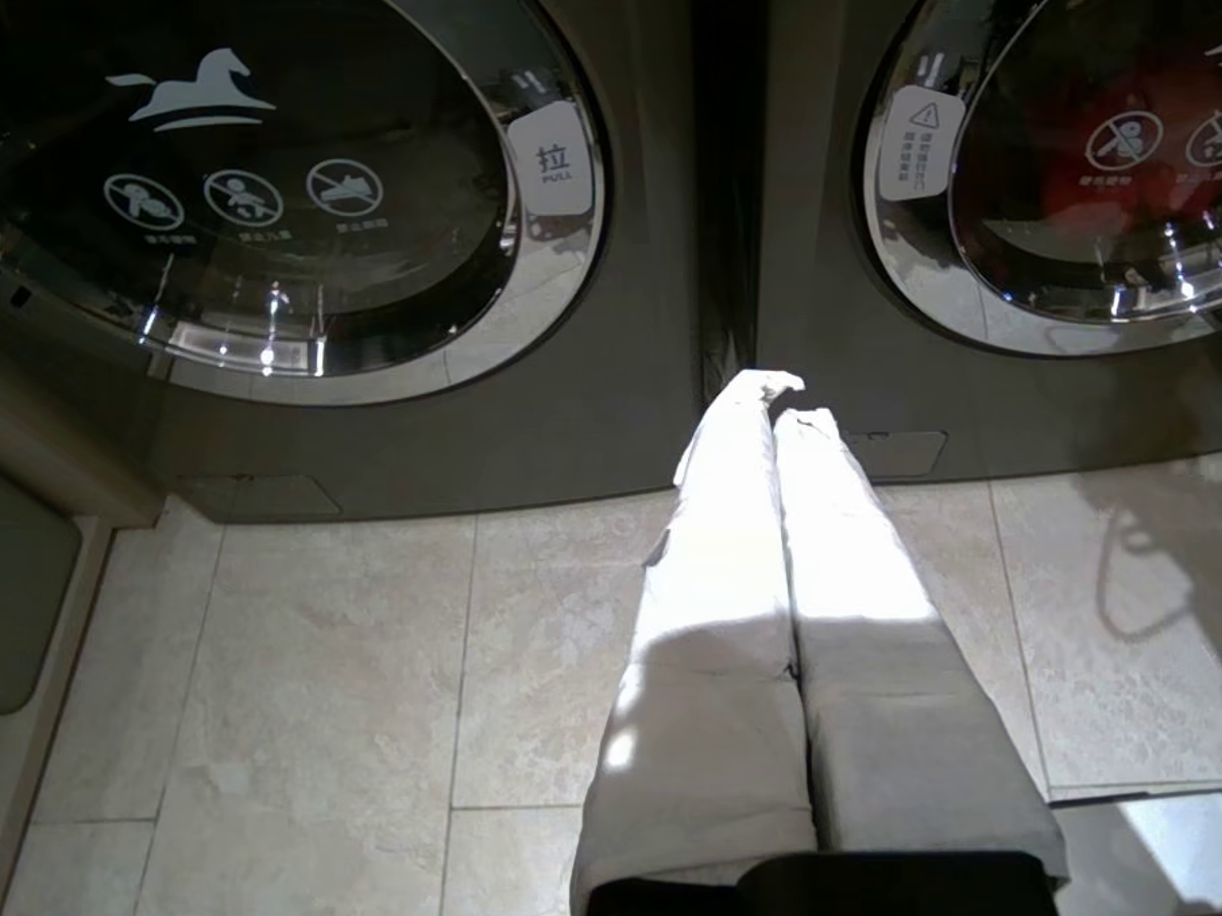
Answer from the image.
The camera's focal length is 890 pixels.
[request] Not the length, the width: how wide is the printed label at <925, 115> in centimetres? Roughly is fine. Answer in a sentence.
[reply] To fit around the printed label at <925, 115>, the fingers should spread 6 cm.
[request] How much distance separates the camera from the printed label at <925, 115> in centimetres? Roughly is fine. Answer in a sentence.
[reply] The printed label at <925, 115> sits 63 cm from the camera.
